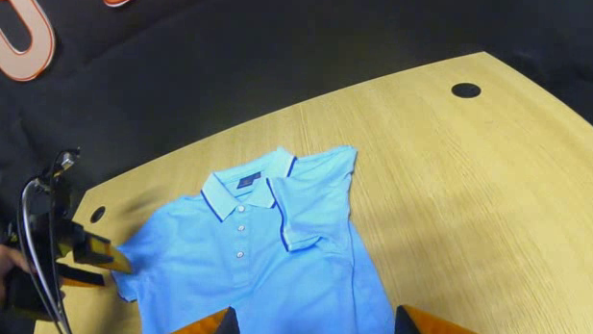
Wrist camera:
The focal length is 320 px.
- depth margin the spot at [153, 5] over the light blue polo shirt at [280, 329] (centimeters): 12.4
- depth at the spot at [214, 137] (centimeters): 65.0
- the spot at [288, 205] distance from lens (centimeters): 39.9
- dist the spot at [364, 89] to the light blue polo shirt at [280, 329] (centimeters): 49.5
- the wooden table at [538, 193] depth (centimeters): 27.3
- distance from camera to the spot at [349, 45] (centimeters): 51.8
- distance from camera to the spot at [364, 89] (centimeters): 57.8
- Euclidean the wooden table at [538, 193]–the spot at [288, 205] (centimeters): 31.5
